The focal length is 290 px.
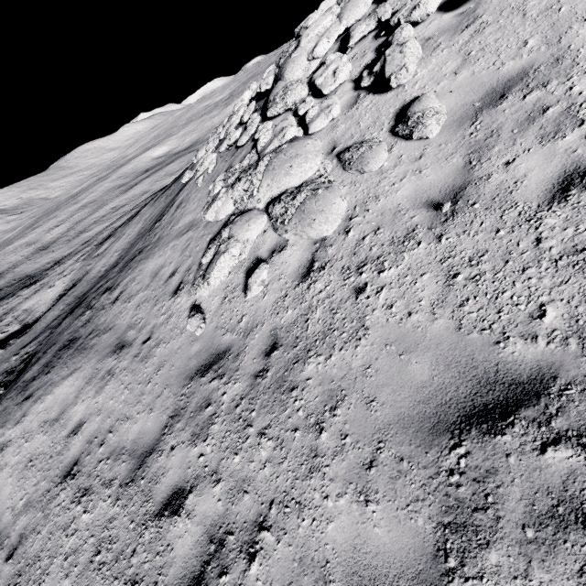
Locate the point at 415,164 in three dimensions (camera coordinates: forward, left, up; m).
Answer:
(4.46, -1.86, 1.96)

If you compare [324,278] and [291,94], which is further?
[291,94]

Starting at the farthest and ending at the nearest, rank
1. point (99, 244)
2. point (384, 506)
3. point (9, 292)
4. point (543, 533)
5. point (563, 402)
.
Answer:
point (9, 292), point (99, 244), point (384, 506), point (563, 402), point (543, 533)

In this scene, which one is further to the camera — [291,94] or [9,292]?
[9,292]

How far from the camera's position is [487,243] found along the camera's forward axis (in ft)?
10.6

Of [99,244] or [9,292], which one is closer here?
[99,244]

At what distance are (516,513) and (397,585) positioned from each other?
1.01 metres

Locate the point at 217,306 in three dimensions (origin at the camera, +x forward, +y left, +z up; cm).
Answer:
(597, 154, -27)

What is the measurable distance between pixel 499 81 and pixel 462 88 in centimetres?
52

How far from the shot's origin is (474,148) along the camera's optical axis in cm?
395

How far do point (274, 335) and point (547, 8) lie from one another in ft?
20.7

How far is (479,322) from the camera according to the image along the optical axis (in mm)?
2900

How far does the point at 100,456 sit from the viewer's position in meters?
5.30

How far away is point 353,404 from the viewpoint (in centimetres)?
317

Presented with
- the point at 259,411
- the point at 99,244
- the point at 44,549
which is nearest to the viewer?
the point at 259,411

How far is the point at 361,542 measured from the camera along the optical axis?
244 centimetres

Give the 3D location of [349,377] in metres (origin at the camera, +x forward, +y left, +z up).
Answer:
(3.38, -0.65, -0.98)

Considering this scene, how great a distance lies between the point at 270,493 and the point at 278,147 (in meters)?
6.74

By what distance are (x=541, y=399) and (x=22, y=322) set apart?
3029cm

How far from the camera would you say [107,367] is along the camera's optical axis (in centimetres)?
736

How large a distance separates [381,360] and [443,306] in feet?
2.94

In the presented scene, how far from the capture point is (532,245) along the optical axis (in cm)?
294

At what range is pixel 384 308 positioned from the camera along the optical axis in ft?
11.9
